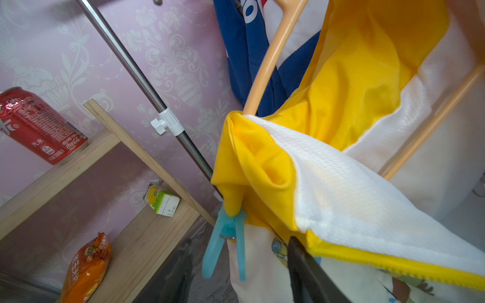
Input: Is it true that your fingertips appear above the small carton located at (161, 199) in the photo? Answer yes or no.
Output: No
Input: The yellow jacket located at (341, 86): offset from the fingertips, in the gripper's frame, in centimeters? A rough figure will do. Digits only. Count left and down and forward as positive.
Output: -9, -7, +10
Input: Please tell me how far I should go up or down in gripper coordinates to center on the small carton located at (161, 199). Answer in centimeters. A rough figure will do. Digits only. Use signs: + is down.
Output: +18
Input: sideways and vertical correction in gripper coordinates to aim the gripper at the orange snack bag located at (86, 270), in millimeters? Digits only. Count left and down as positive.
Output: +303, +263
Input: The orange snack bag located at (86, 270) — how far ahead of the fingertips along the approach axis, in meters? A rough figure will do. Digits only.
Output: 0.13
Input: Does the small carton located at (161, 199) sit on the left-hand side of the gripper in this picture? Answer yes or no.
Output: Yes
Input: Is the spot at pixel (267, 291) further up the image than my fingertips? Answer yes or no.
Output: No
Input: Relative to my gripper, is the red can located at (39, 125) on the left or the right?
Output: left
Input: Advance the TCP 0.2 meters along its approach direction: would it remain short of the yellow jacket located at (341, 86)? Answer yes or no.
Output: No
